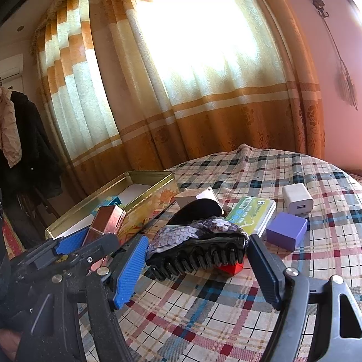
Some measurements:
Question: Distance to the green-and-white case at (x=253, y=214) exceeds distance to the checked tablecloth at (x=222, y=312) by how much?
1) 7.4cm
2) 4.8cm
Answer: 1

Question: Distance to pixel (x=57, y=198) exceeds distance to the purple block at (x=286, y=230) by how much?
1) 46.5cm
2) 76.3cm
3) 204.9cm
4) 125.0cm
Answer: 4

Question: Distance to the tray at (x=150, y=206) exceeds distance to the white charger at (x=297, y=199) by how much?
1) 22.0cm
2) 41.8cm
3) 6.1cm
4) 11.6cm
Answer: 4

Question: Distance to pixel (x=259, y=152) exceeds distance to the red block at (x=231, y=269) by how much?
1) 25.5cm
2) 14.6cm
Answer: 1

Question: What's the camera's distance to the copper tin at (x=108, y=222)?
1) 3.4cm
2) 7.4cm
3) 15.9cm
4) 1.6cm
Answer: 3

